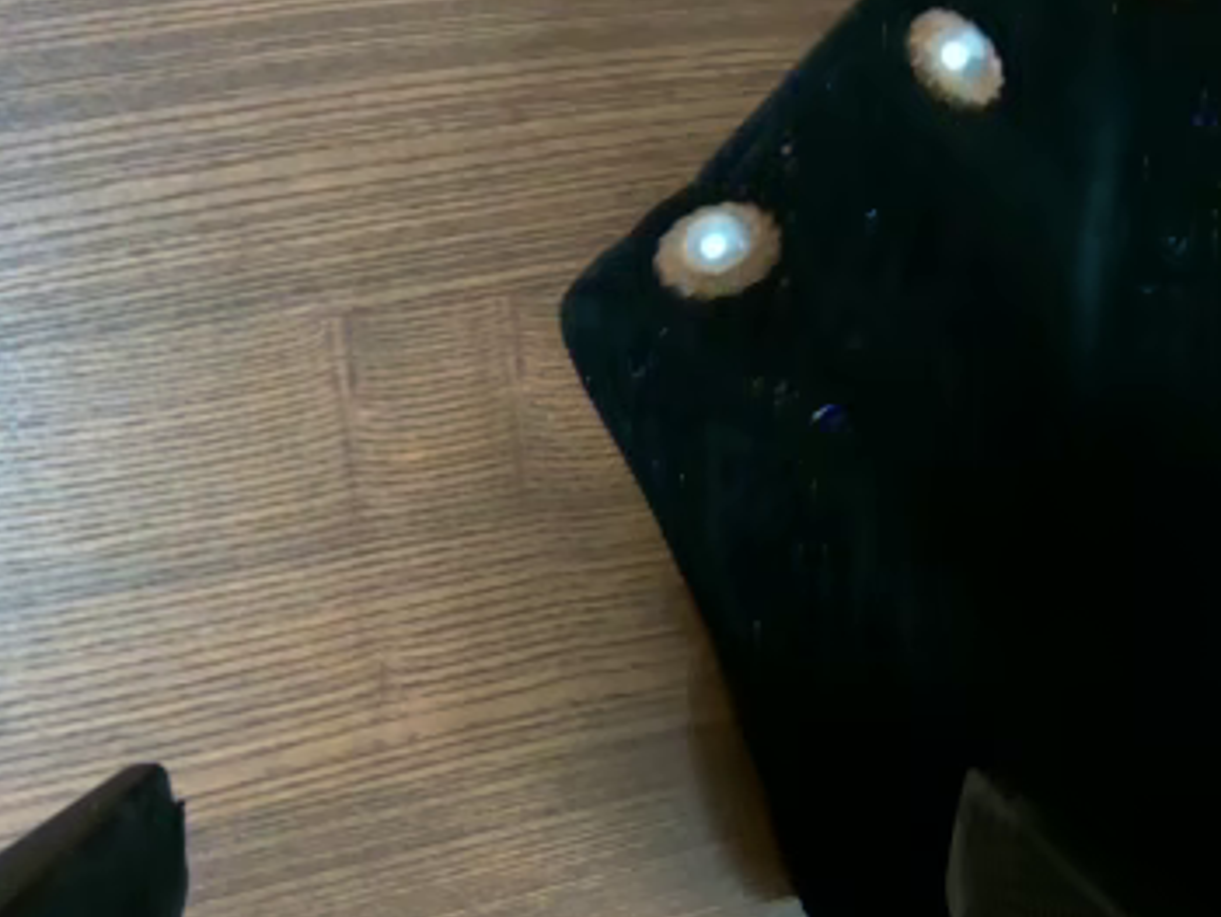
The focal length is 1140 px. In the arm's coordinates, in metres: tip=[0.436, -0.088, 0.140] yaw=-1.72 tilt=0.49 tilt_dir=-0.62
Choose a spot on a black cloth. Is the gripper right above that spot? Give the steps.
Black cloth: at (1159, 458)
Going straight down, the gripper lands at: (407, 562)
Error right in the picture ≈ 0.170 m
Error up in the picture ≈ 0.022 m
Picture right, in the arm's axes = (cos(yaw), sin(yaw)) = (cos(-1.72), sin(-1.72)) = (-0.149, -0.989)
Picture up, in the arm's axes = (-sin(yaw), cos(yaw)) = (0.989, -0.149)
Move = error right × picture right + error up × picture up = 0.170 × (-0.149, -0.989) + 0.022 × (0.989, -0.149) = (-0.004, -0.171) m
New position = tip + move = (0.436, -0.088) + (-0.004, -0.171) = (0.432, -0.259) m
Distance to move = √((-0.004)² + (-0.171)²) = 0.171 m
Lined up (within 0.02 m)? 0.171 ≥ 0.02, so no
